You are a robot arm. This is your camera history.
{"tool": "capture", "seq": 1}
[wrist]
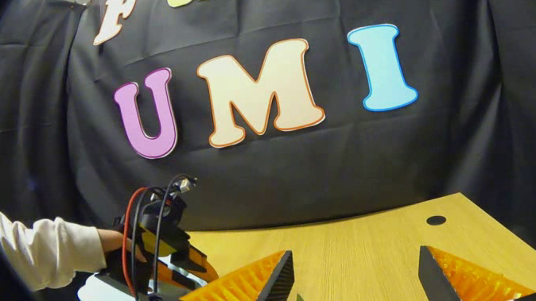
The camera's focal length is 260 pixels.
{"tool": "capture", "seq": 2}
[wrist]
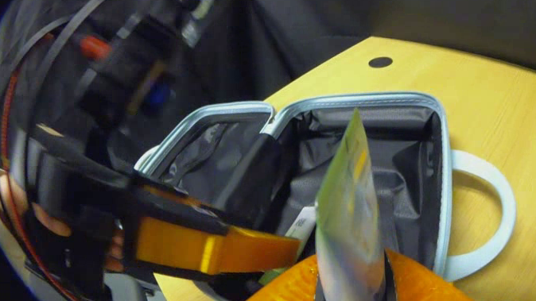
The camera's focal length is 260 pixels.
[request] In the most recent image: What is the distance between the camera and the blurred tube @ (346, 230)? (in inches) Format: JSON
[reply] {"value_in": 3.2}
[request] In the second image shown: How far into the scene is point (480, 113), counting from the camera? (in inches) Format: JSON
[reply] {"value_in": 12.0}
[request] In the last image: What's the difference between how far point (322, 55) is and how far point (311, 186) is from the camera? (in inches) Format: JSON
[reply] {"value_in": 19.2}
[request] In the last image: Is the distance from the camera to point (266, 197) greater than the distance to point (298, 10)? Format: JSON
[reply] {"value": false}
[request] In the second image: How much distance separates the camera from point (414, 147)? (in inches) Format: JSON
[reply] {"value_in": 11.5}
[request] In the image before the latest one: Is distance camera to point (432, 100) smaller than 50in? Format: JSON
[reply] {"value": true}
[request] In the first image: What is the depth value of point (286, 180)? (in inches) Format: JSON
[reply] {"value_in": 31.6}
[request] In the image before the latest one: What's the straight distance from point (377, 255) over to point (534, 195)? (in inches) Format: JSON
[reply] {"value_in": 24.5}
